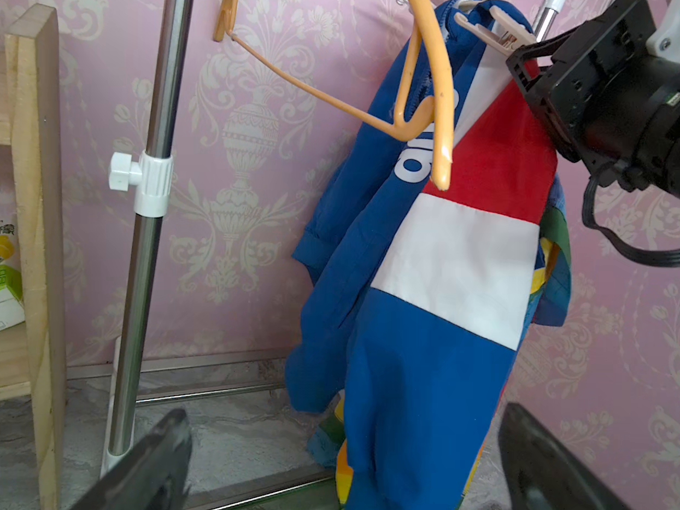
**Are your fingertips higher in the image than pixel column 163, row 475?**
yes

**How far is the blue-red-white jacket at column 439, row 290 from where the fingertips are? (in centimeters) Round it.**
roughly 21 centimetres

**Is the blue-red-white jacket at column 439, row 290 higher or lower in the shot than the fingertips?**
higher

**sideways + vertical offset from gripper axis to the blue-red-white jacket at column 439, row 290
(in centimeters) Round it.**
right by 7 centimetres, then down by 9 centimetres

